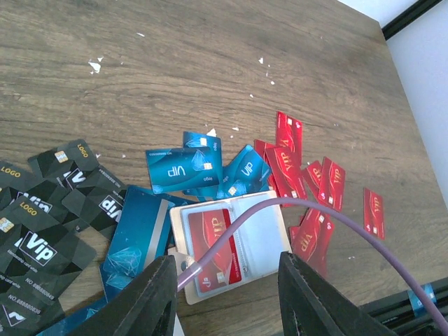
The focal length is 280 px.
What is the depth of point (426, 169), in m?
0.65
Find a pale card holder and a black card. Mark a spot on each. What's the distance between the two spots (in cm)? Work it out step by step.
Pale card holder: at (263, 230), depth ≈ 35.5 cm
Black card: at (95, 201), depth ≈ 27.4 cm
Difference across the image ≈ 18.5 cm
Depth difference = 35.5 - 27.4 = 8.1 cm
Straight-line distance = √(difference across the image² + depth difference²) = √(18.5² + 8.1²) = 20.2 cm
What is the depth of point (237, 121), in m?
0.41
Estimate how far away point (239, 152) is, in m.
0.39
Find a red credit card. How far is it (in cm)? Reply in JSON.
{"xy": [374, 209], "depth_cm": 50.0}
